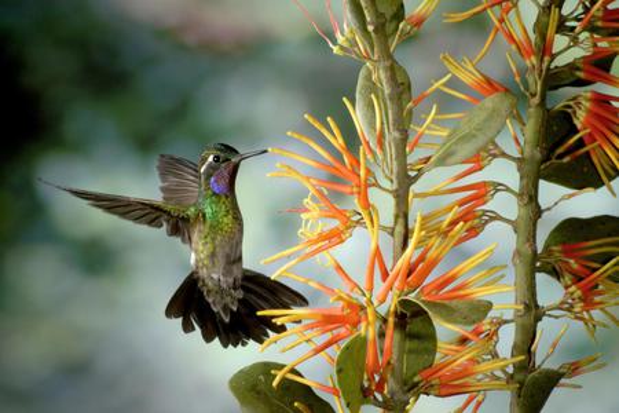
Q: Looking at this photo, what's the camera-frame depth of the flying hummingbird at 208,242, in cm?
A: 67.4 cm.
